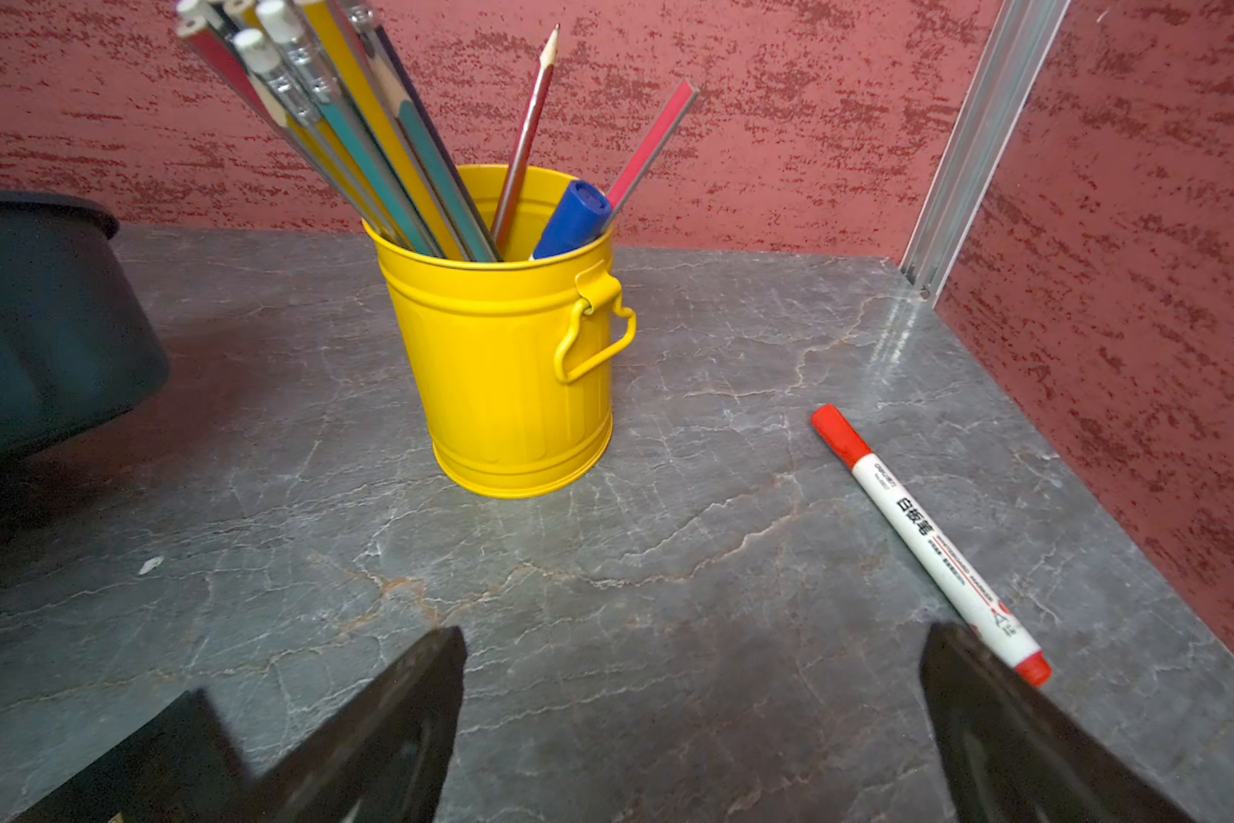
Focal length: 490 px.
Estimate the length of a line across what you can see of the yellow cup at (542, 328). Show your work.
True size ≈ 8.8 cm
Edges: (413, 368), (622, 305)
Apparent size = √((622 - 413)² + (368 - 305)²) = 218 px
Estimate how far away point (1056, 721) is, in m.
0.070
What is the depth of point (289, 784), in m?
0.060
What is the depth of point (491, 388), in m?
0.194
